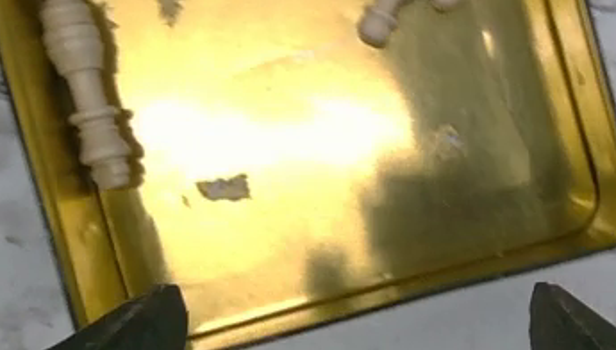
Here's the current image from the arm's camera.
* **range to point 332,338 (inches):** 10.8
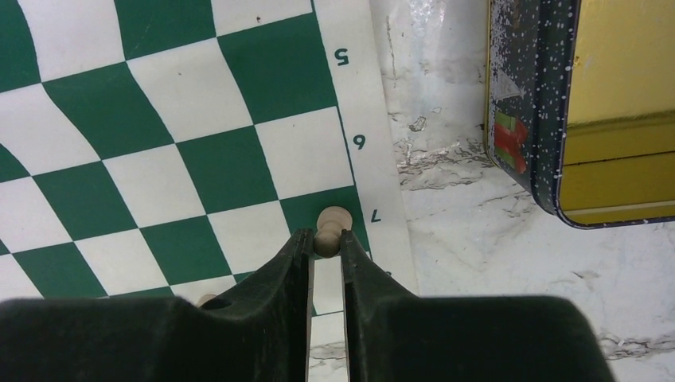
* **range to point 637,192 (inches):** 4.5
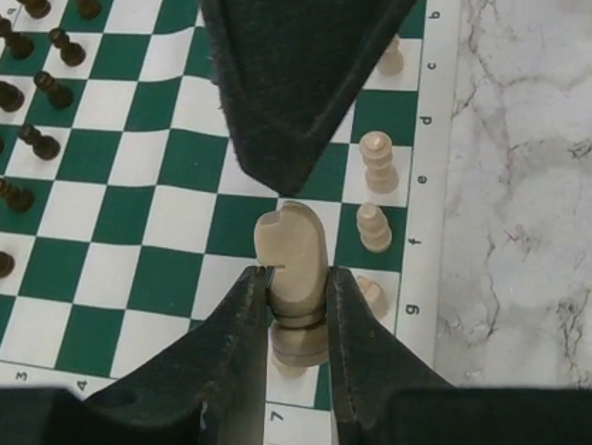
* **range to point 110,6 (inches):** 17.1
